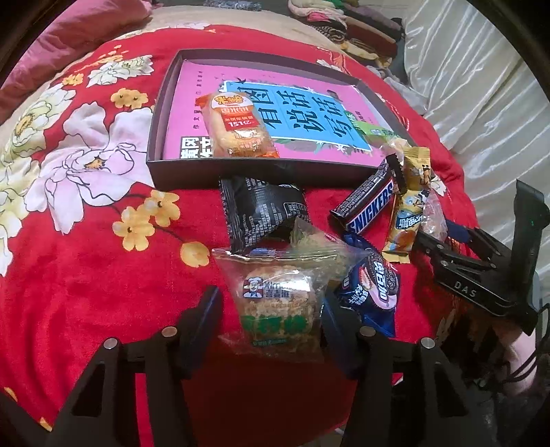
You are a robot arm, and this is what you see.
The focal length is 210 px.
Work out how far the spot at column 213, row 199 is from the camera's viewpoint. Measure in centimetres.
13.0 centimetres

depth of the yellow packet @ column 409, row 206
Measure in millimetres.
160 millimetres

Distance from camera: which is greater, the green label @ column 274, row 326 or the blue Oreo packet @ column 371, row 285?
the blue Oreo packet

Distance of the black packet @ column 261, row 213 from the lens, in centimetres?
11.4 centimetres

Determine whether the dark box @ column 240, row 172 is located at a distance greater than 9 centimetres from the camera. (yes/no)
yes

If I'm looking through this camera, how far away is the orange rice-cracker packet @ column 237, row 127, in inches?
5.5 inches

